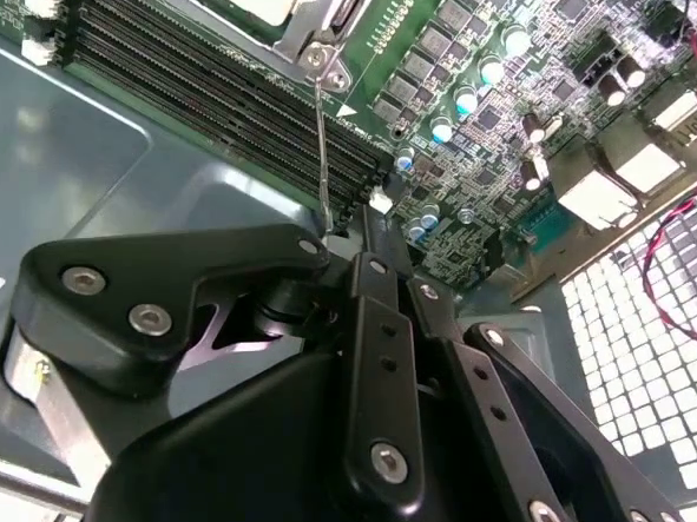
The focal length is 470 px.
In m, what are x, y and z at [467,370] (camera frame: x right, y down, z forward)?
(0.024, 0.022, 0.093)

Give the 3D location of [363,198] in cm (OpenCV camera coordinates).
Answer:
(0.7, -2.8, 21.1)

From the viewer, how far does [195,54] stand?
0.613ft

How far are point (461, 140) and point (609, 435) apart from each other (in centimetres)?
12.2

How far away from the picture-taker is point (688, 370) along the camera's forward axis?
0.438 ft

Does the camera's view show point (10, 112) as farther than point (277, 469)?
Yes

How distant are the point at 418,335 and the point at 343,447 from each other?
49mm

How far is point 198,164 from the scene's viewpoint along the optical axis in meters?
0.213

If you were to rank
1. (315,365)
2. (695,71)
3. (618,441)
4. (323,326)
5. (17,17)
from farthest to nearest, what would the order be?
(17,17) > (695,71) > (618,441) > (323,326) > (315,365)

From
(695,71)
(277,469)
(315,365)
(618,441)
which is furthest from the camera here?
(695,71)

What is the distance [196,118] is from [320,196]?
2.58 inches

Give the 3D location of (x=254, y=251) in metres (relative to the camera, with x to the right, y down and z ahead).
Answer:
(-0.021, -0.002, 0.102)

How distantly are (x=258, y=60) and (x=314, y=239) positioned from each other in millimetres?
104

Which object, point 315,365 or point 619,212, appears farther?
point 619,212

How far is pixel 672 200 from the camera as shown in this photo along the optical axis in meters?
0.164

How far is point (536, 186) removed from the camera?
0.637 ft

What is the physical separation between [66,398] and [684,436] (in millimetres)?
148

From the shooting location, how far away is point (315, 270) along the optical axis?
11.0 cm

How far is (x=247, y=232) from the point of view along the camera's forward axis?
10.7cm

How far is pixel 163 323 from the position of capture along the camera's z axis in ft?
0.241

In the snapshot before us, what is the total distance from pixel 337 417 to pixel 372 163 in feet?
0.498

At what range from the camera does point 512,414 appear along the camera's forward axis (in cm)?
8.7

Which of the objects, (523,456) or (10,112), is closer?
(523,456)
